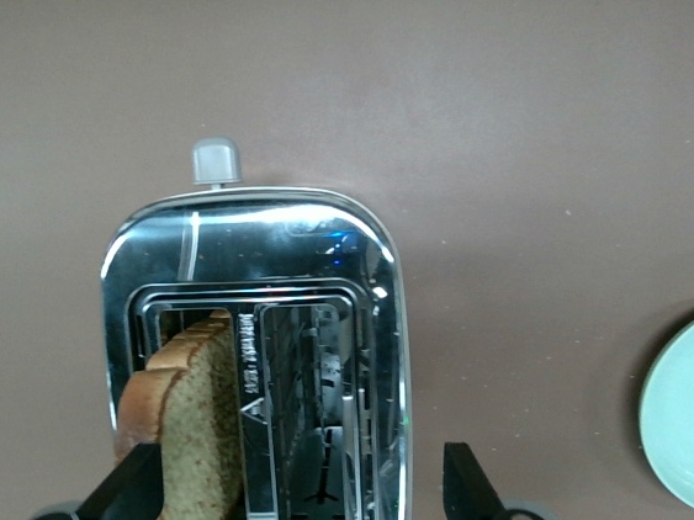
If a tape measure were stretched from the toaster located at (296,261) to the slice located at (178,403), which way would it unroll in the image, right or left?

left

If you trim the photo inward from its left edge, which gets cut off first, the toaster located at (296,261) or the slice located at (178,403)?

the slice

